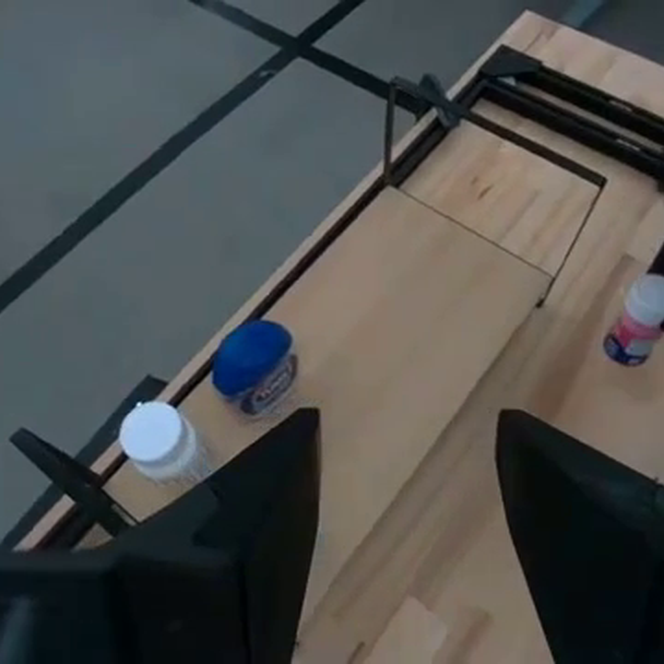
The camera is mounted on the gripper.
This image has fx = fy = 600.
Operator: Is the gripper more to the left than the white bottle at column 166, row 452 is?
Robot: No
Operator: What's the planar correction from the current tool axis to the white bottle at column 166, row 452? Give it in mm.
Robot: The alignment correction needed for the white bottle at column 166, row 452 in the gripper's own frame is 143 millimeters to the left and 156 millimeters down.
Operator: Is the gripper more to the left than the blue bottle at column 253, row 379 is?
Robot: No
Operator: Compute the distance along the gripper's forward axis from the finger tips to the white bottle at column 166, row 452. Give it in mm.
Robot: Moving straight along its axis, the tool tip reaches the level of the white bottle at column 166, row 452 after 257 millimeters.
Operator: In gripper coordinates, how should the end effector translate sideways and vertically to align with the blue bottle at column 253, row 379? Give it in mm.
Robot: Aligning the claw with the blue bottle at column 253, row 379 in the end effector's frame takes 92 millimeters to the left and 127 millimeters down.
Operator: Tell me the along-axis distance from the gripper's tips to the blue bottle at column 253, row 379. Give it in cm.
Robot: The approach depth from the fingertips to the blue bottle at column 253, row 379 is about 31.4 centimeters.
